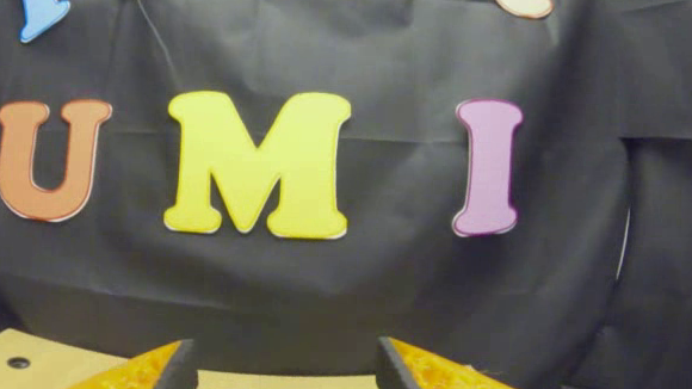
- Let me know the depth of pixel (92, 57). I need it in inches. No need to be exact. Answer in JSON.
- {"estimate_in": 26}
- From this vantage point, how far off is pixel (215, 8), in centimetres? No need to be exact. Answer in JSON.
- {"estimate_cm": 71}
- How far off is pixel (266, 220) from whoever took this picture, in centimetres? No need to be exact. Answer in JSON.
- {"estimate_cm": 71}
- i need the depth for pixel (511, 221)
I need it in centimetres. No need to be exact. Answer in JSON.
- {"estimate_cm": 76}
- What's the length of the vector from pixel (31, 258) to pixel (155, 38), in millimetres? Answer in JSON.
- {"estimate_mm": 621}
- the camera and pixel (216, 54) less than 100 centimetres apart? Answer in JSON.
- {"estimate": true}
